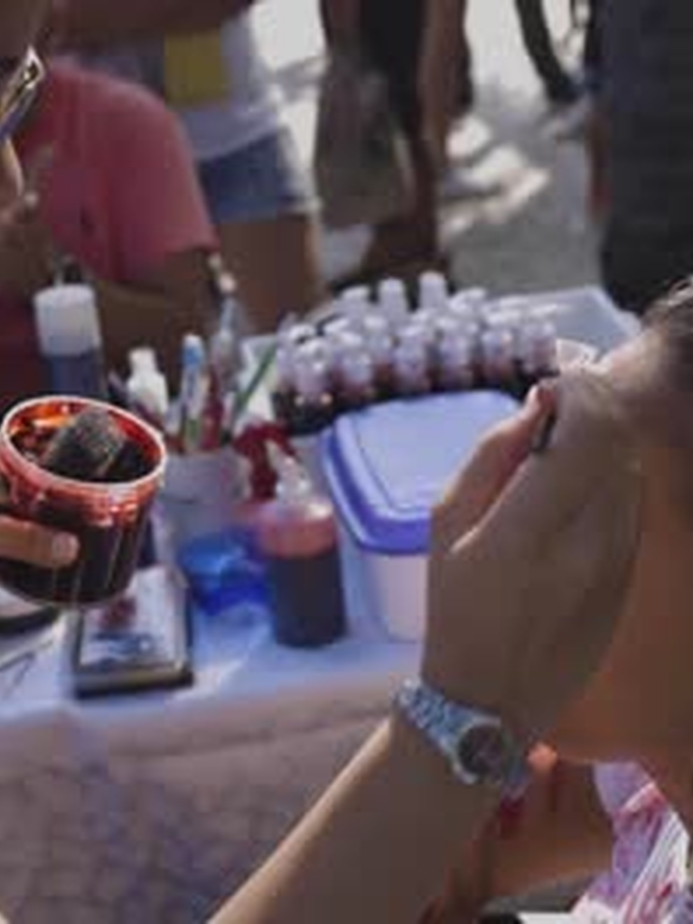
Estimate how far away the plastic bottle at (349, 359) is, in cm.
192.4
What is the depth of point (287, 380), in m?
1.939
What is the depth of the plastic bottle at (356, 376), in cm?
191.6
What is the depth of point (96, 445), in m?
1.274
